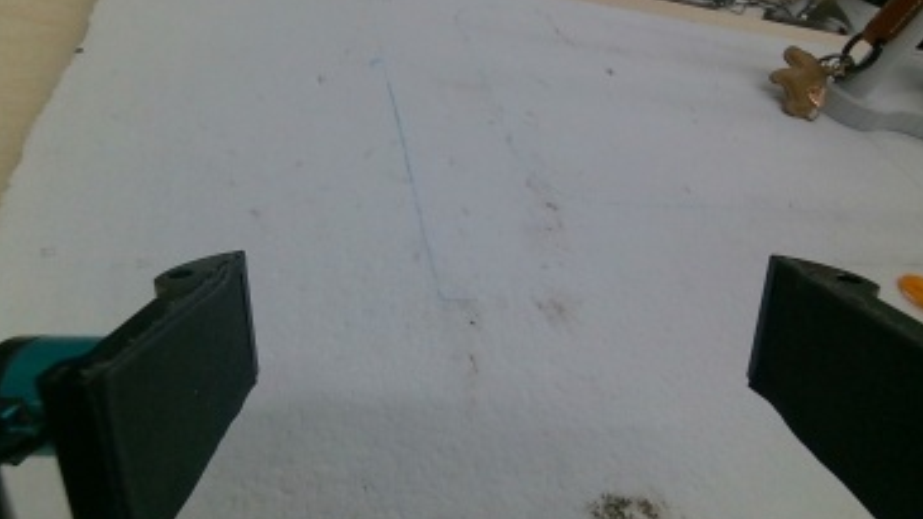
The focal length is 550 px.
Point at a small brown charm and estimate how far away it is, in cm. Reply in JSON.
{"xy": [802, 79], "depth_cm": 37.0}
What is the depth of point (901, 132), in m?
0.395
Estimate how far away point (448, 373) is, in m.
0.176
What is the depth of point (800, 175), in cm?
31.6
